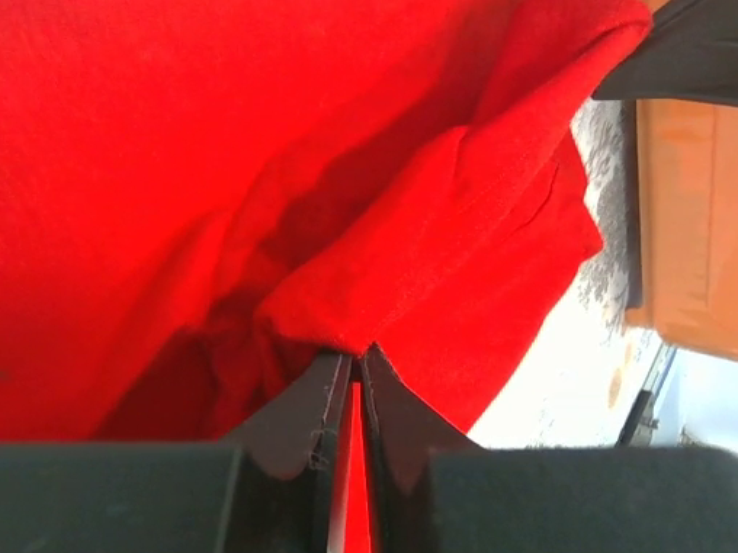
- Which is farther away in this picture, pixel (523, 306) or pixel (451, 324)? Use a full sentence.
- Out of pixel (523, 306) and pixel (451, 324), the one further from the camera is pixel (523, 306).
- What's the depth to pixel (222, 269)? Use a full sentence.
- The distance between the camera and pixel (222, 269) comes out to 0.143 meters.
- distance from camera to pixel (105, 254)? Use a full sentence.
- The camera sees pixel (105, 254) at a depth of 0.121 meters.
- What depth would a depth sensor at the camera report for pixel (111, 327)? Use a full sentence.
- Relative to the camera, pixel (111, 327) sits at a depth of 0.124 meters.
